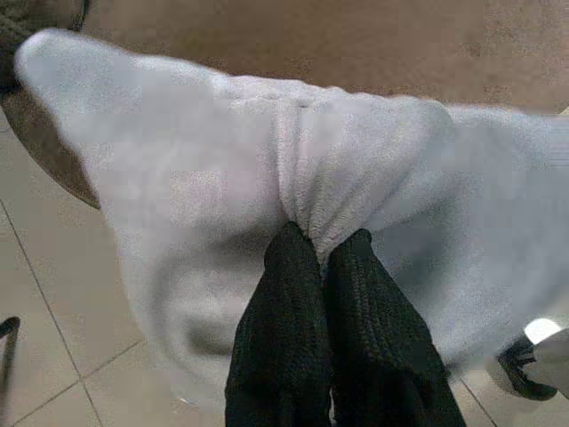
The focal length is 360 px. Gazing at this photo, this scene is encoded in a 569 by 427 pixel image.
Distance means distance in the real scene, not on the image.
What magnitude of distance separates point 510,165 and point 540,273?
3.9cm

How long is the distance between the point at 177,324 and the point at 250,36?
288 millimetres

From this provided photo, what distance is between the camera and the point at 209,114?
0.309 ft

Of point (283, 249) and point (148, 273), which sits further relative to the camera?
point (148, 273)

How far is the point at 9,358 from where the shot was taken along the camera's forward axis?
0.679m

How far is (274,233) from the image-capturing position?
0.095m

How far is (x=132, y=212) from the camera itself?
0.102 m

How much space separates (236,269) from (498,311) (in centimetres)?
8.6

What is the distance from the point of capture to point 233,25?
0.331 metres

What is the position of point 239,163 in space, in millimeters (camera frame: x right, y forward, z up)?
(-13, 91, 13)

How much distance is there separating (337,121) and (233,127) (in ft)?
0.087

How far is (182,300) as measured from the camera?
0.367 feet

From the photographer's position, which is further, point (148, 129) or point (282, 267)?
point (148, 129)

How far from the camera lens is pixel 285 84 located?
0.098 m

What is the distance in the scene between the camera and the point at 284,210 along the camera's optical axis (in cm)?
9.1

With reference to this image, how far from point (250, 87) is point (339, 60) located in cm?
24.7

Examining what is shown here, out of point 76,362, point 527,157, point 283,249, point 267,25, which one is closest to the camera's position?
point 283,249

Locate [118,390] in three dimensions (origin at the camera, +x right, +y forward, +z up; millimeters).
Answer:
(-309, 648, -316)

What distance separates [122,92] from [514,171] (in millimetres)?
115

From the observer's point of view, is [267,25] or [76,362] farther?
[76,362]

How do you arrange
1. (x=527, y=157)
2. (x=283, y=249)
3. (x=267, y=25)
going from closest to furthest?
1. (x=283, y=249)
2. (x=527, y=157)
3. (x=267, y=25)

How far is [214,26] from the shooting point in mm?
333

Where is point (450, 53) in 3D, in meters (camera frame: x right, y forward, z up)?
(0.143, 0.318, 0.144)
